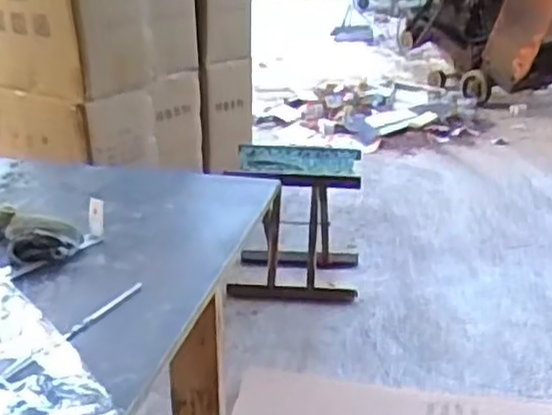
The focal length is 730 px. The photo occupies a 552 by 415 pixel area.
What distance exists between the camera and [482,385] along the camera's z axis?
4.431 feet

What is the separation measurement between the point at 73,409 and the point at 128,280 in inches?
9.44

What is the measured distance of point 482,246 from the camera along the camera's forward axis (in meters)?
1.93

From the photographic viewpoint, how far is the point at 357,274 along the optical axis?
5.853 feet

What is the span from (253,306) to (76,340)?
0.95 meters

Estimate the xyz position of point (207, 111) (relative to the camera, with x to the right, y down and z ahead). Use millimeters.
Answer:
(-220, -308, 2358)

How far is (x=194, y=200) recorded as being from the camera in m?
1.08

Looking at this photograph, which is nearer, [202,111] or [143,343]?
[143,343]

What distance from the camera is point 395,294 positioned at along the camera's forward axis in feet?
5.50

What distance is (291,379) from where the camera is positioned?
1.32 meters

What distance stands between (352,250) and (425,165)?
725 millimetres

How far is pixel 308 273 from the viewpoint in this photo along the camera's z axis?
1841 millimetres

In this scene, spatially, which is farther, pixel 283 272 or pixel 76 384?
pixel 283 272

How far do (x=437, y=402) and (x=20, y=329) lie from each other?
2.721 feet

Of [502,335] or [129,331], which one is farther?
[502,335]

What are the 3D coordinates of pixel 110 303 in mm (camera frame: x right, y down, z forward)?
(-176, 102, 773)

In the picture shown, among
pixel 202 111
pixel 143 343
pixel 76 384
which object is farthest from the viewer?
pixel 202 111

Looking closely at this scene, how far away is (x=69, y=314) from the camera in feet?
2.48

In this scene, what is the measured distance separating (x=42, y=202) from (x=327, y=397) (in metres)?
0.59

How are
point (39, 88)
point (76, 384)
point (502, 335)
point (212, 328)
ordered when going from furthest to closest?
point (39, 88) > point (502, 335) > point (212, 328) > point (76, 384)

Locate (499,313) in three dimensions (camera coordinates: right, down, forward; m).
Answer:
(0.489, 0.232, 1.573)

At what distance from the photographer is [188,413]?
1183 millimetres

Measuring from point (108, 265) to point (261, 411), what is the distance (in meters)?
0.47
